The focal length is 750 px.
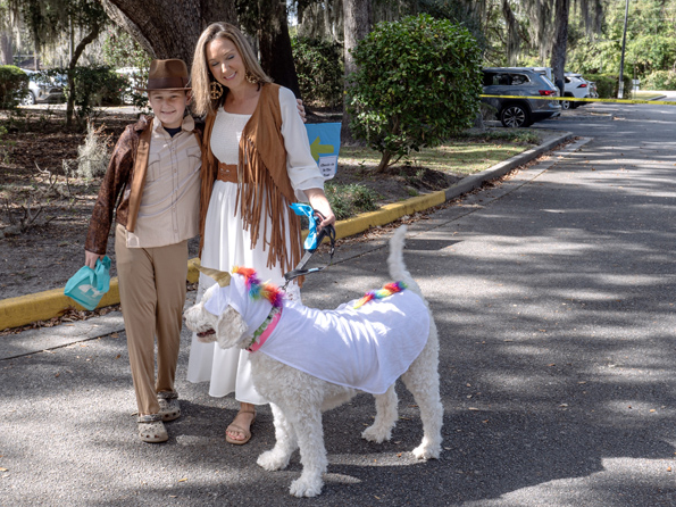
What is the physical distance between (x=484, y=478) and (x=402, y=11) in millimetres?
16368

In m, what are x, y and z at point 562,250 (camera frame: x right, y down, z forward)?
(2.21, -0.04, 7.64)

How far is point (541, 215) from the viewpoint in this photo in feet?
31.1

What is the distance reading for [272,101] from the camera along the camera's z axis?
3.43m

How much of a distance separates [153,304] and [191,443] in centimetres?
71

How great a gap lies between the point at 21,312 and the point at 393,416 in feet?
9.44

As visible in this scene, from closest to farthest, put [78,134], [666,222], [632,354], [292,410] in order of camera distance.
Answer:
[292,410] → [632,354] → [666,222] → [78,134]

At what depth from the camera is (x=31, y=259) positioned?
6215 millimetres

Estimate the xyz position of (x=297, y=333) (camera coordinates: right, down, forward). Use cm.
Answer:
(-17, 33, 309)

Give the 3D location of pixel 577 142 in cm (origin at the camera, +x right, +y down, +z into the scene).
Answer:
(594, -279, 1916)

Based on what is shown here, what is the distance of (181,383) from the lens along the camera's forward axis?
4.41m

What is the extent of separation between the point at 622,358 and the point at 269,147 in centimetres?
276

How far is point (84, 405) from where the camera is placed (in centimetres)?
403

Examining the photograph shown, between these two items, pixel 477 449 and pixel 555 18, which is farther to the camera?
pixel 555 18

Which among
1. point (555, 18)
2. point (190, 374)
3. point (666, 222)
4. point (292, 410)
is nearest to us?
point (292, 410)

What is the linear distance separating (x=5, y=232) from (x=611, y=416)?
5.49 m

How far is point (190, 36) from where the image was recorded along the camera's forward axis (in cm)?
827

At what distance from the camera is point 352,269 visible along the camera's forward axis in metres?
6.79

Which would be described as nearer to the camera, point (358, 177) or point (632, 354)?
point (632, 354)

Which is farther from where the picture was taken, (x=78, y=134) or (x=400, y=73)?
(x=78, y=134)

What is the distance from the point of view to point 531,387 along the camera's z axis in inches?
174

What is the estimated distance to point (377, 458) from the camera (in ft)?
11.8

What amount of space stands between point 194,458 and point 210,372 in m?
0.50
